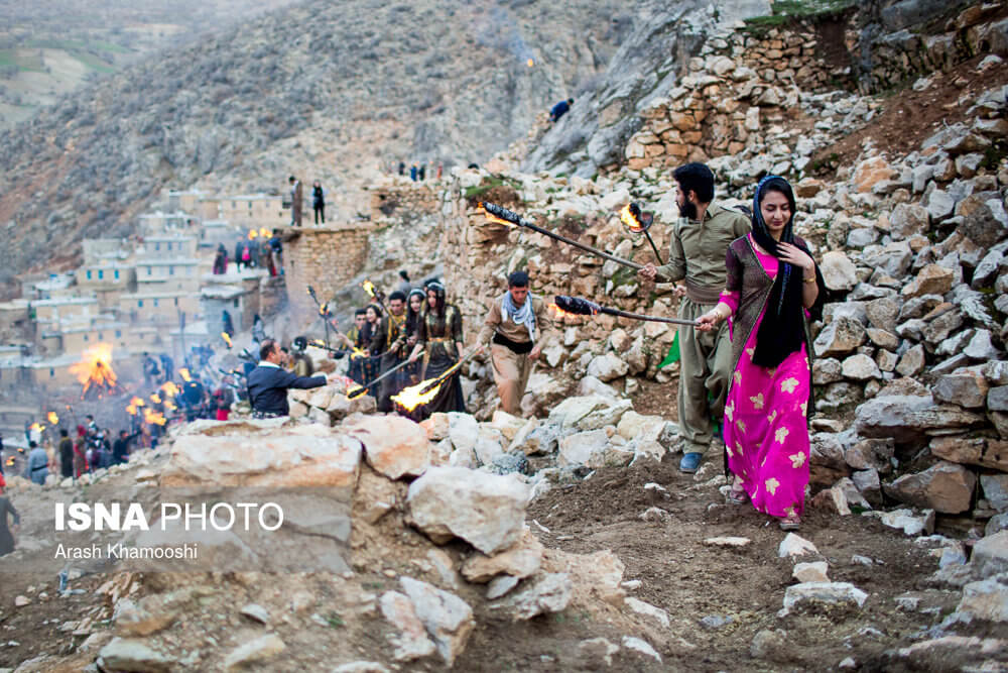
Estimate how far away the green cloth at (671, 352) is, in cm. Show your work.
Edge pixels: (677, 334), (658, 368)
Physical size: about 28.1 cm
Apparent size = sqrt((677 - 658)^2 + (368 - 334)^2) = 39 px
Focal length: about 760 px
Depth = focal length * physical size / apparent size = 760 * 28.1 / 39 = 547.6 cm
